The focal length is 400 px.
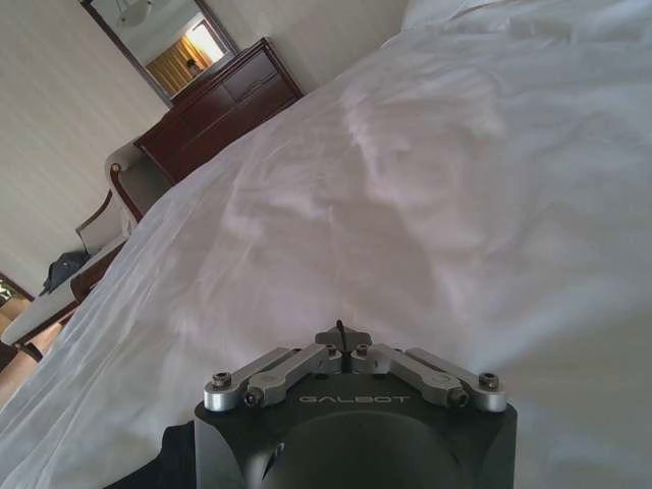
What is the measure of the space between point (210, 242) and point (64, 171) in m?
3.363

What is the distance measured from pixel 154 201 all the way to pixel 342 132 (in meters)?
2.633

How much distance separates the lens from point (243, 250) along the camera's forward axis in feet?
1.682

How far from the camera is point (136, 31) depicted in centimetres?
283.1

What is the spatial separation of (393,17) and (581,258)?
3.198 metres

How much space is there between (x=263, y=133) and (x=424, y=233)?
0.893 meters

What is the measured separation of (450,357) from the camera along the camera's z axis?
0.226 metres

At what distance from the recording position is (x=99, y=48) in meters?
2.889

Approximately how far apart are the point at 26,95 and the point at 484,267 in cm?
380.3

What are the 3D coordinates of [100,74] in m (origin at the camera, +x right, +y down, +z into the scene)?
(-1.667, -1.304, 2.973)

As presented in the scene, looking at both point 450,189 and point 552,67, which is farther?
point 552,67

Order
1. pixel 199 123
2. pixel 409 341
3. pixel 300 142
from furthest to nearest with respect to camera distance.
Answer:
pixel 199 123 > pixel 300 142 > pixel 409 341

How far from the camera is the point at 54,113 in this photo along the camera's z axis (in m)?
3.082

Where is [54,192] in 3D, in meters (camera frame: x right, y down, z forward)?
(-2.276, -0.478, 3.367)

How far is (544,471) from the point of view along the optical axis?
0.518ft

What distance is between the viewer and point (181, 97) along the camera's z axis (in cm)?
296.8

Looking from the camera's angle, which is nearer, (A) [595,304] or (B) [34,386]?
(A) [595,304]

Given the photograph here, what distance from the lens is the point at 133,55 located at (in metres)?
2.901

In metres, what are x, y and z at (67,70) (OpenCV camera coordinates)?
(-1.895, -1.323, 2.945)

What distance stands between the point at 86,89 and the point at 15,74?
0.487 metres

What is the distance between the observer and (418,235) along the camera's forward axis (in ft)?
1.053

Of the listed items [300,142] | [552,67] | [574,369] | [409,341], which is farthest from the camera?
[300,142]
